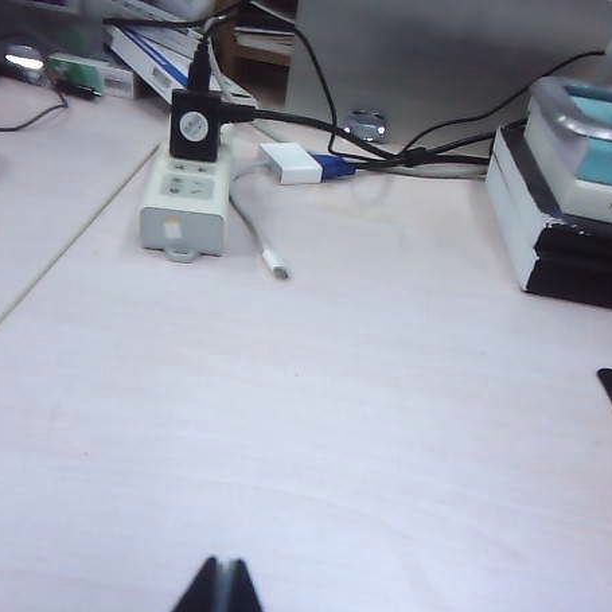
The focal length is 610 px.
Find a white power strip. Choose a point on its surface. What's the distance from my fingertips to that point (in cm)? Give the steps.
Where the fingertips would meet: pixel (224, 569), depth: about 9.5 cm
White power strip: pixel (184, 202), depth: about 39.8 cm
Forward = object depth - fingertip depth = 39.8 - 9.5 = 30.3 cm
Right of the fingertips: about -5.6 cm
Down from the fingertips: about -11.7 cm
Total distance = sqrt(forward^2 + right^2 + down^2) = sqrt(30.3^2 + (-5.6)^2 + (-11.7)^2) = 33.0 cm
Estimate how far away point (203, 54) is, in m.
0.426
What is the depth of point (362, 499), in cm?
26.7
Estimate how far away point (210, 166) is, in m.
0.450
